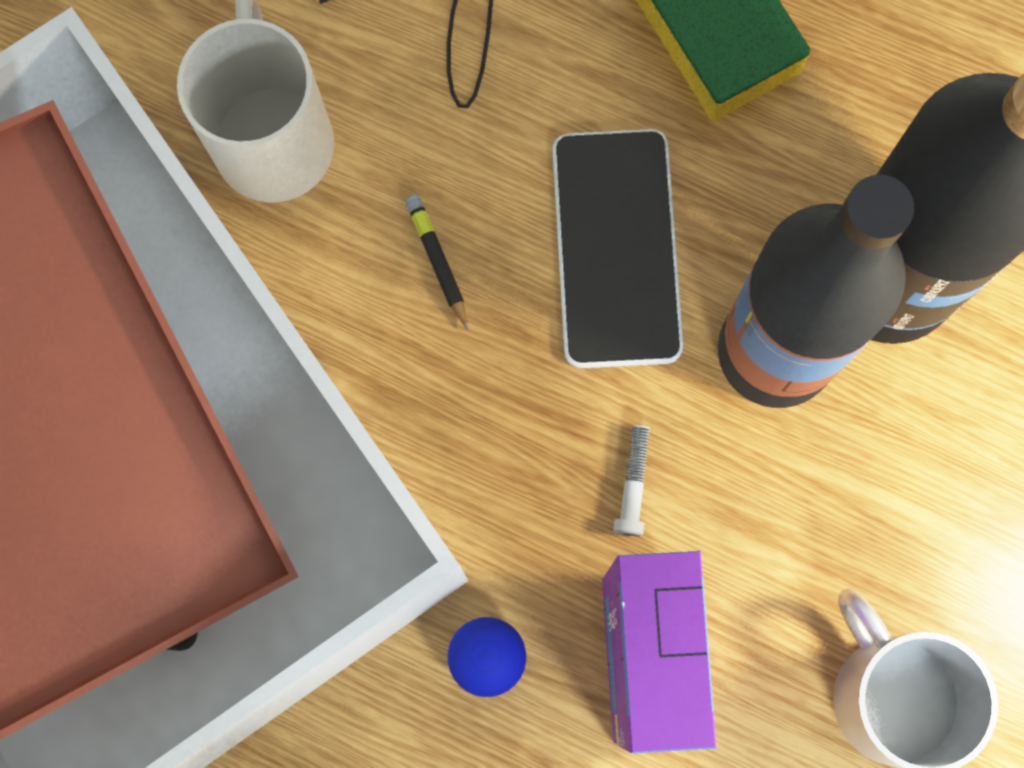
- distance from camera to the box seen at (658, 653): 78.9 cm.
- distance from camera to the spot at (707, 566): 97.5 cm.
- distance from camera to the ball seen at (486, 657): 91.8 cm.
- distance from camera to the spot at (410, 157): 102.8 cm.
- distance from camera to the mug seen at (911, 694): 95.4 cm.
- distance from camera to the spot at (55, 44): 93.0 cm.
- the spot at (927, 115)-the spot at (708, 381) closer to camera: The spot at (927, 115).
- sensor-to-spot at (41, 643) distance: 88.2 cm.
